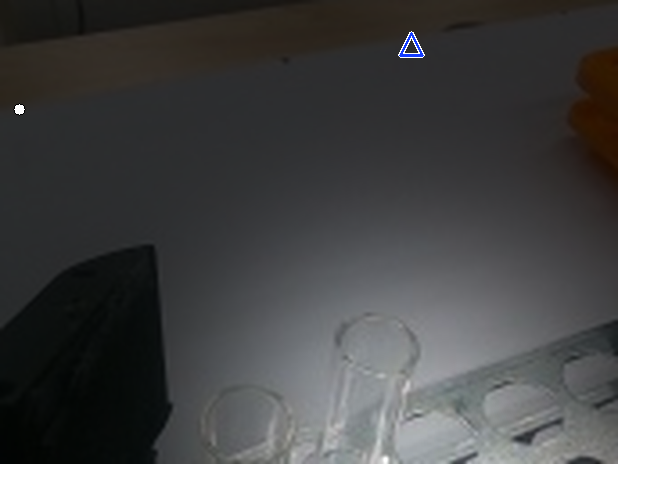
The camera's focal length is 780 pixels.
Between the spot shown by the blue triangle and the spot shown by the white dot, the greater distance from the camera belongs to the spot shown by the blue triangle.
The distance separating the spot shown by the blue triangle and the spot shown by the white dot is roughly 8.7 inches.
